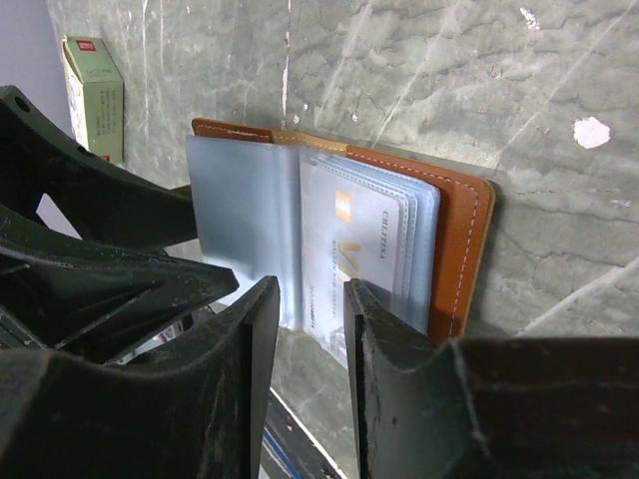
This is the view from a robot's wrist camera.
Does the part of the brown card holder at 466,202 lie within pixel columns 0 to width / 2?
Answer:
No
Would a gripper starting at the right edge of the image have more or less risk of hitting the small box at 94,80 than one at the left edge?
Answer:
Less
